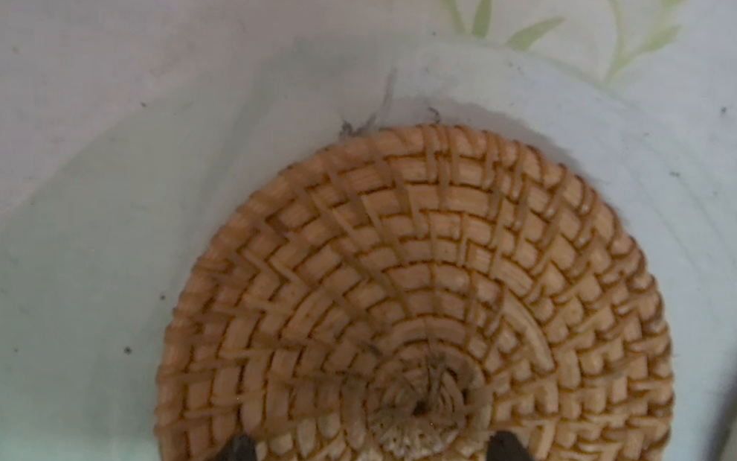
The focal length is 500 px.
- the spot at pixel <93, 273> to the rattan coaster at pixel <413, 291> straight line: 61 millimeters
- true distance the spot at pixel <82, 63> to the spot at pixel <197, 190>: 29 millimeters
- distance camera to the rattan coaster at pixel <413, 291>: 100 millimeters
- depth at the spot at pixel <82, 63>: 89 millimeters
- lens-to-spot at pixel <393, 436> distance: 104 millimeters
- point-to-point distance the spot at pixel <249, 350>–the spot at pixel <416, 223>: 39 millimeters
